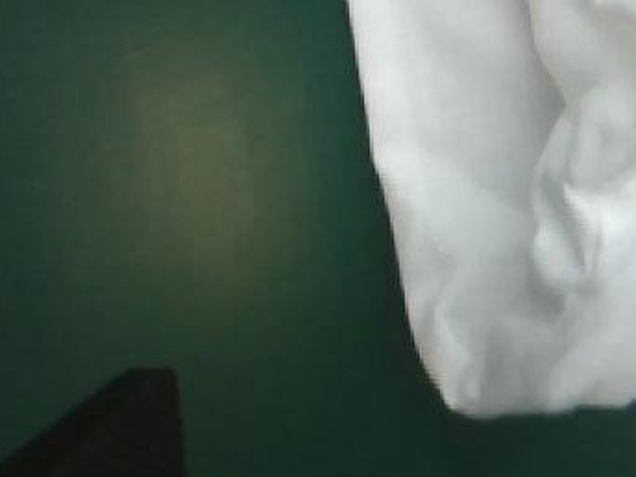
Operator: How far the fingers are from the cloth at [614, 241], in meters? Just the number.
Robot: 0.045
